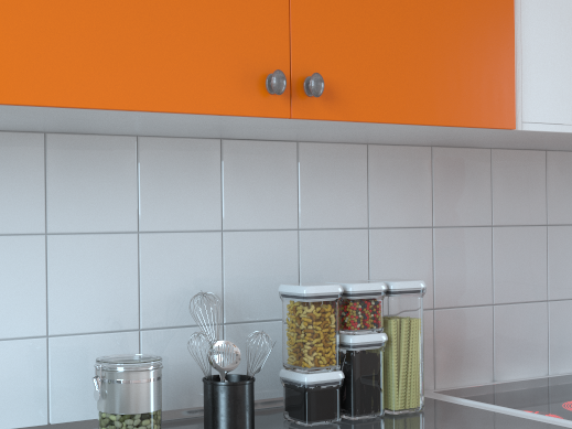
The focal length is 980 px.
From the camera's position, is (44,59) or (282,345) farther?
(282,345)

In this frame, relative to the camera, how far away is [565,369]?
2.52 m

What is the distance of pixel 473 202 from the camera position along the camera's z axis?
2.35 metres

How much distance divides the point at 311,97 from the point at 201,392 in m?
0.65

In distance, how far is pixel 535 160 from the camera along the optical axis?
2.47 m

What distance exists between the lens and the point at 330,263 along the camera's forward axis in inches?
82.9

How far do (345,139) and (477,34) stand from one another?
35 centimetres

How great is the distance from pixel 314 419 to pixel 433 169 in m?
0.72

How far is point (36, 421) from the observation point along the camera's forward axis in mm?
1726

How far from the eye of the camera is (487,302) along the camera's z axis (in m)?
2.37

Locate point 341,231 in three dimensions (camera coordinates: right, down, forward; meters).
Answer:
(0.12, 0.04, 2.13)

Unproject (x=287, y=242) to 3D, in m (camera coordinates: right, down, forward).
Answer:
(0.00, 0.06, 2.04)

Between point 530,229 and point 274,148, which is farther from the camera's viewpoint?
point 530,229

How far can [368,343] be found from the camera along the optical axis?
1889 mm

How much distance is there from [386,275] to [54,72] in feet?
3.42

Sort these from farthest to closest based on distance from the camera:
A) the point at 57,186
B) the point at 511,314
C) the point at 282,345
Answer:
the point at 511,314 → the point at 282,345 → the point at 57,186

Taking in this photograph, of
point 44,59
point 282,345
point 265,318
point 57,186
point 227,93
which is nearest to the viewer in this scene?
point 44,59

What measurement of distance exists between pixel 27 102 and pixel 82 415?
0.68 metres

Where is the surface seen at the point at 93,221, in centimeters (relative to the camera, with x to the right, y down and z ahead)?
(-36, 1, 179)

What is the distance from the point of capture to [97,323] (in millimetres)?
1797

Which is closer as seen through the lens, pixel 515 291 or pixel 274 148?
pixel 274 148

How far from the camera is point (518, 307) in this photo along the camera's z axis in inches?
95.6

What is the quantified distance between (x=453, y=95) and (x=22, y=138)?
0.78 meters
